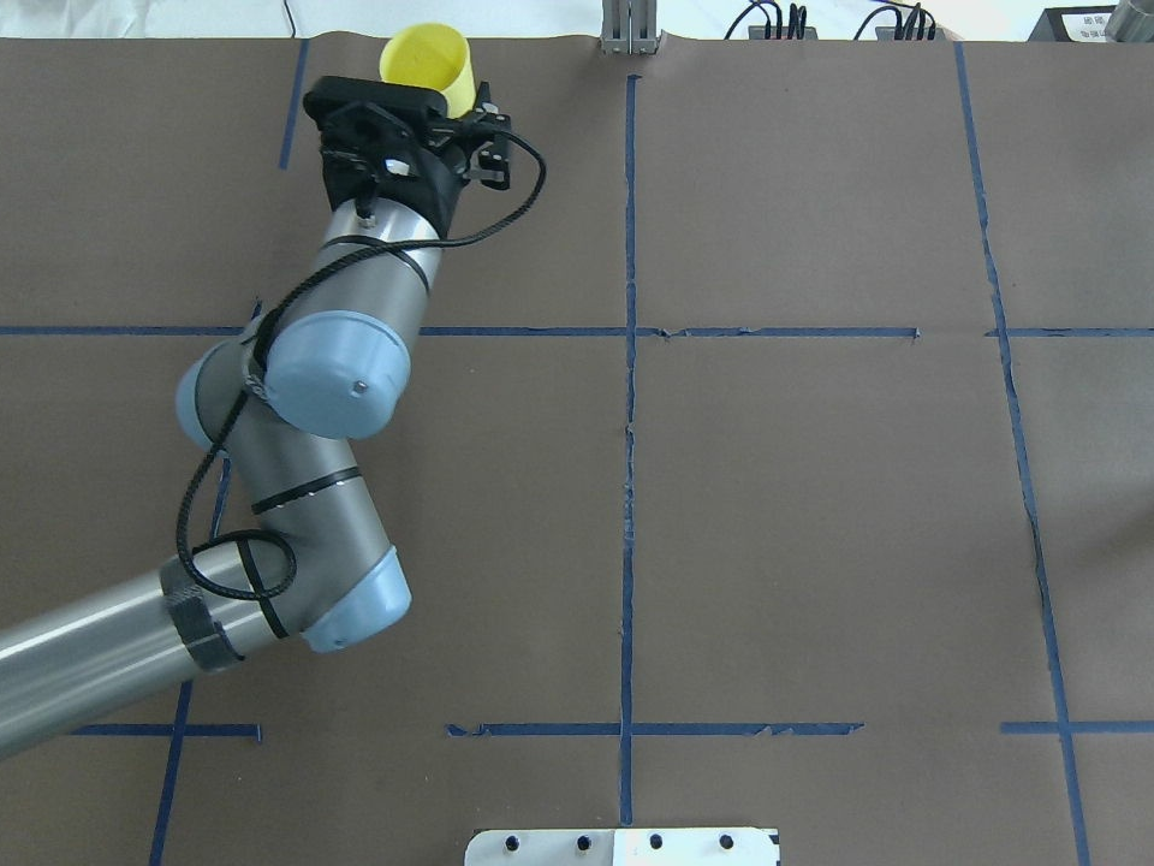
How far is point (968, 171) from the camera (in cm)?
97.6
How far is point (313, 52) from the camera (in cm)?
102.4
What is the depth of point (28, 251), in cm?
93.1
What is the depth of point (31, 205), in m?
0.941
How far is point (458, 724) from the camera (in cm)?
75.8
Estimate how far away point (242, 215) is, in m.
0.941
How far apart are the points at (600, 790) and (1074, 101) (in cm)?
94.5
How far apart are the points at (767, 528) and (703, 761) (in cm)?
22.3
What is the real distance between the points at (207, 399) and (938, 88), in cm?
88.4
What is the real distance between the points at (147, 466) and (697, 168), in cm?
66.7
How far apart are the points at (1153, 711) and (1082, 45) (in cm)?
78.7
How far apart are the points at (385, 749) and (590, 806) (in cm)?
18.9
